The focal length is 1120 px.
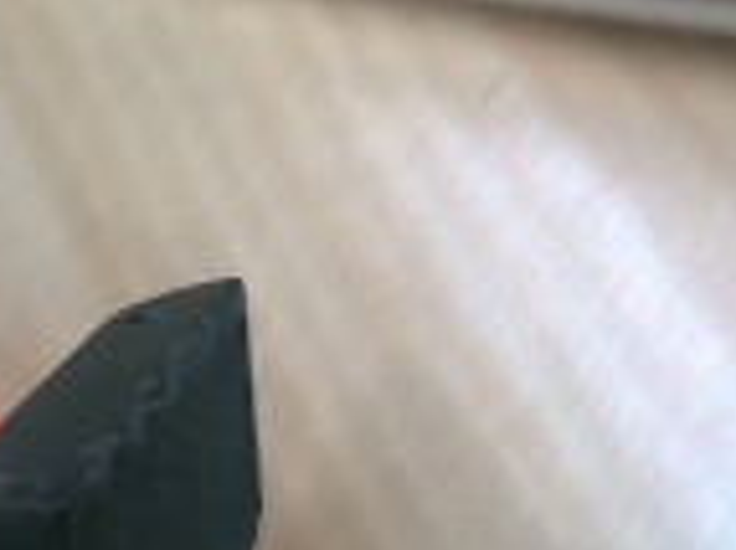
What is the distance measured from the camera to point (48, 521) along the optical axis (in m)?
0.064

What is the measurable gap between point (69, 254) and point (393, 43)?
44 mm

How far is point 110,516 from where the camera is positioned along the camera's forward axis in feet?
0.227

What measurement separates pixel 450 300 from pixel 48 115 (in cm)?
5.3

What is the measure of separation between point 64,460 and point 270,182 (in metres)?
0.064

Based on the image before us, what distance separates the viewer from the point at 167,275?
126mm

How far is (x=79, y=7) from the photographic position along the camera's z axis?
144 millimetres

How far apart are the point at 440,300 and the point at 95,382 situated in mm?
48

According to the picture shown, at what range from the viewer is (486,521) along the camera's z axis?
10.8 cm

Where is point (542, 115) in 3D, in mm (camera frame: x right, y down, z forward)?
(20, -18, 127)

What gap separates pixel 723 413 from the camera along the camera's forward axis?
0.109 m

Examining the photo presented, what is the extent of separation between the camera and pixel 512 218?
4.80 inches

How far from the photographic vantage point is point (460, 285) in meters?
0.120

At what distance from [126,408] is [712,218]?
70 millimetres

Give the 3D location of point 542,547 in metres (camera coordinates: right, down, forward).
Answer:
(0.017, 0.026, 0.106)

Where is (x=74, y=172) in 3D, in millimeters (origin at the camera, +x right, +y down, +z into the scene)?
(-32, -12, 133)

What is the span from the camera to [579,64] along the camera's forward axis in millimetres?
129
